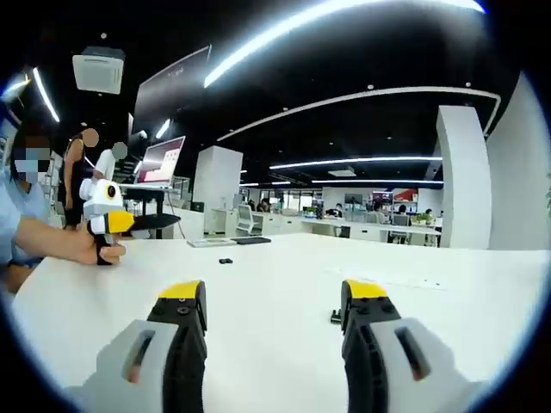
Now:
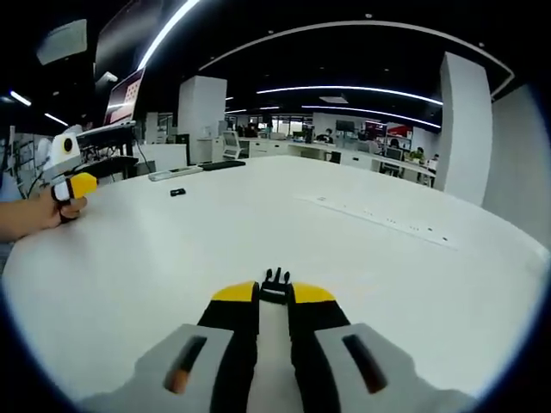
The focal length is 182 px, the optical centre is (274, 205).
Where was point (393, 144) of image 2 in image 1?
[401, 210]
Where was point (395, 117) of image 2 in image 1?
[401, 182]
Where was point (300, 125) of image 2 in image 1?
[309, 199]
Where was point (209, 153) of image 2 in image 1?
[223, 224]
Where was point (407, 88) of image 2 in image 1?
[410, 151]
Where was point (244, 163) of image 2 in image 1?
[269, 240]
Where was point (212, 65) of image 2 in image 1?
[230, 137]
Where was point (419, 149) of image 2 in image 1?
[427, 210]
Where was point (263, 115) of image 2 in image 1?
[274, 190]
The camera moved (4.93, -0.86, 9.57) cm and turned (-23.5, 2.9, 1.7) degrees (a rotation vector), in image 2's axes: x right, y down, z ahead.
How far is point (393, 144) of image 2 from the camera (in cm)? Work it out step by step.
Match in image 1: (401, 210)
Lens distortion: too large to triangulate
Estimated depth ~ 364.7 cm
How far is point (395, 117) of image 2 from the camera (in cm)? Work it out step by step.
Match in image 1: (401, 182)
Lens distortion: too large to triangulate
Estimated depth ~ 412.9 cm
